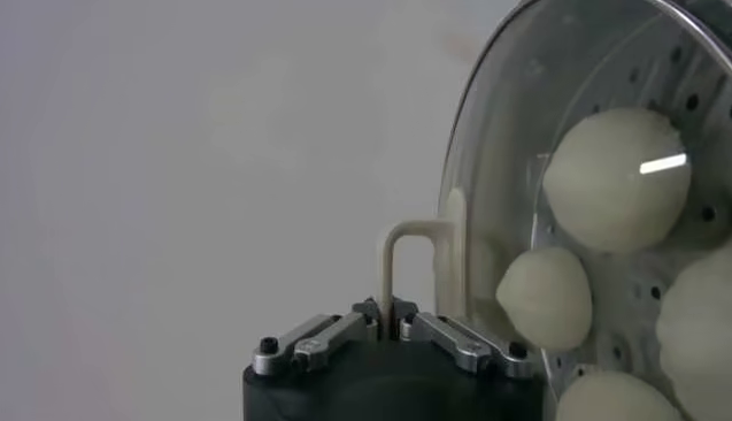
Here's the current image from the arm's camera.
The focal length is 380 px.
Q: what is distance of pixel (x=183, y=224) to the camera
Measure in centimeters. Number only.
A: 55.6
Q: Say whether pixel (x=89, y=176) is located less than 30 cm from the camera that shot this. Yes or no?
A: no
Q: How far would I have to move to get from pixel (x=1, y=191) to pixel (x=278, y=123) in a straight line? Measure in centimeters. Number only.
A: 42.3
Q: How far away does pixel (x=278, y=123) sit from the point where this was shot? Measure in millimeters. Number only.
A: 561
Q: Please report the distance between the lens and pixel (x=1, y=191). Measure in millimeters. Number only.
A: 559
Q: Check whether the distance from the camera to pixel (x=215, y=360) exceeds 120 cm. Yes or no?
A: no
